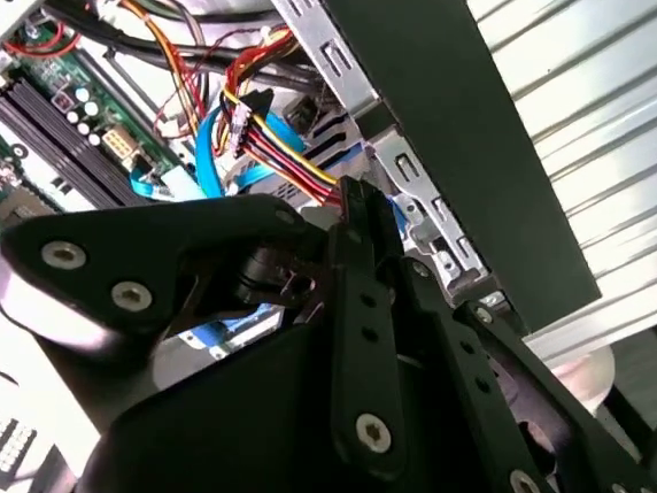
Measured in 3D, the distance from the spot at <161, 70> to the spot at <486, 102> is 233 mm.
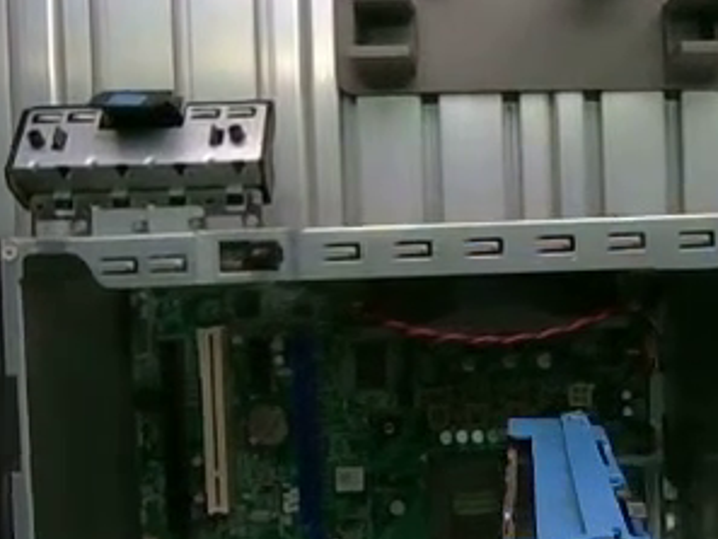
Measured in 3D, the distance from the spot at <634, 129> to the spot at <187, 20> is 225 mm.
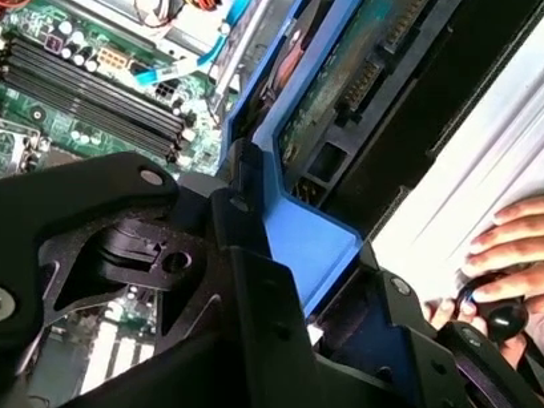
Measured in 3D, the distance from the spot at <178, 308> to the spot at <480, 351> is 69 mm.
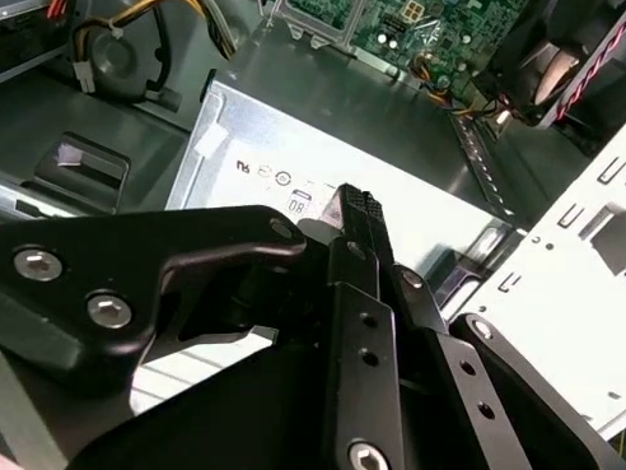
Measured in 3D, the distance from the spot at <555, 116> to the spot at <582, 382> is 394 mm.
